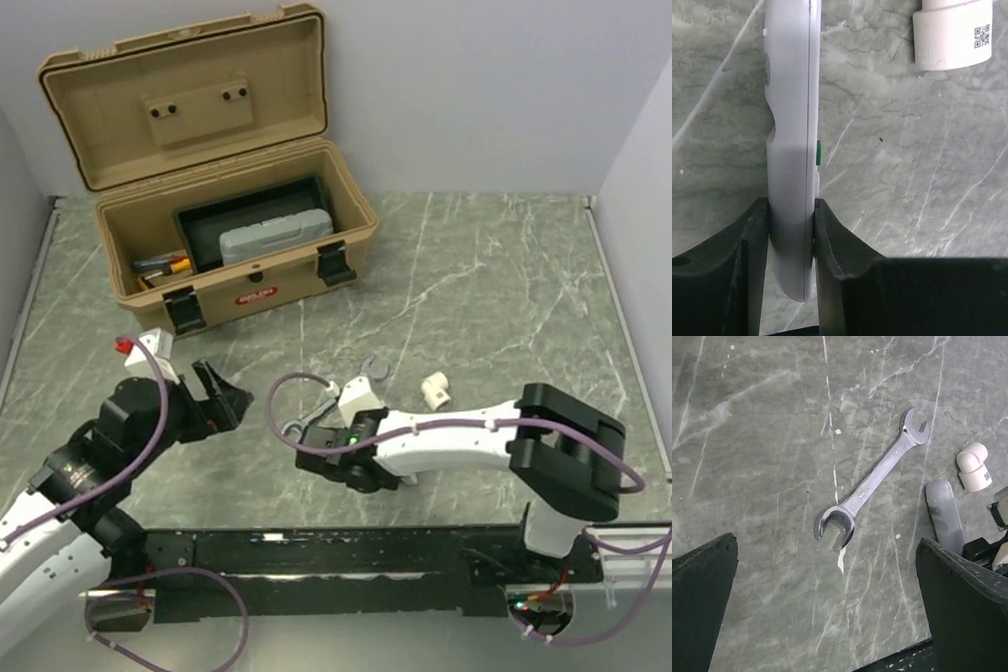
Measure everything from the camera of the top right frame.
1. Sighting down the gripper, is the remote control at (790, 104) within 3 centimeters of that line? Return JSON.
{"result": false}
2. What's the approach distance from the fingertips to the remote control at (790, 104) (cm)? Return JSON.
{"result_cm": 0.8}
